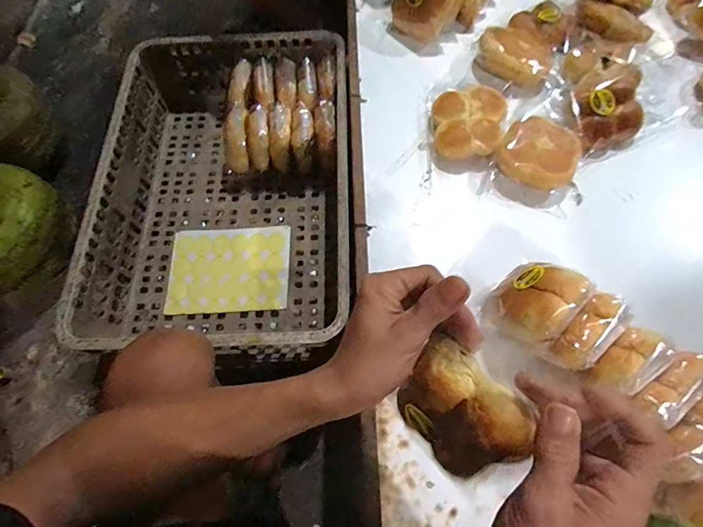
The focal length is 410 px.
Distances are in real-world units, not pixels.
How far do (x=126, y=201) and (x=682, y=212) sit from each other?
936 mm

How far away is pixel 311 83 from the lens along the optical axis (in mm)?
797

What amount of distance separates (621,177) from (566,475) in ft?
1.84

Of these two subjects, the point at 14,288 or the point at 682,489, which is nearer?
the point at 682,489

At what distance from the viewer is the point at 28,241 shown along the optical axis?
0.82m

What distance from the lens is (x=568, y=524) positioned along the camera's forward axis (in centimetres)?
22.0

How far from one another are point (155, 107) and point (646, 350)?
959 millimetres

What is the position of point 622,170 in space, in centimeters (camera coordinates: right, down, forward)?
(42.4, -14.5, 63.2)

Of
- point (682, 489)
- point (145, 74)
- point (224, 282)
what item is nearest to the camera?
point (682, 489)

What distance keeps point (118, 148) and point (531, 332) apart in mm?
754

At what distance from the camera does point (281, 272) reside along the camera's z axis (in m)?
0.76

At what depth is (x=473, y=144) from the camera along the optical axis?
624 millimetres

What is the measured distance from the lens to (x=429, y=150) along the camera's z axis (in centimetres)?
65.4

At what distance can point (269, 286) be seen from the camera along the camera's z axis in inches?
29.56

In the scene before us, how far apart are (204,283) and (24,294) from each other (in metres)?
0.45

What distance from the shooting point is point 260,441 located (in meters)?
0.31

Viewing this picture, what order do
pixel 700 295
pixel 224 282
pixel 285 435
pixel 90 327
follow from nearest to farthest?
pixel 285 435 → pixel 700 295 → pixel 90 327 → pixel 224 282

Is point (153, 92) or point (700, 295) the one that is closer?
point (700, 295)

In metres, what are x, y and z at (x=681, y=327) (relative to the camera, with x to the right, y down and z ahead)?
(0.469, 0.091, 0.576)

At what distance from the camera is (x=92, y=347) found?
0.59 m

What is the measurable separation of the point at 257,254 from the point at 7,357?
0.64 metres

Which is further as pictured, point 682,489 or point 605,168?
point 605,168

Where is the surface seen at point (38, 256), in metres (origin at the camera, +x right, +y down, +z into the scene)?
(-0.652, -0.014, 0.847)
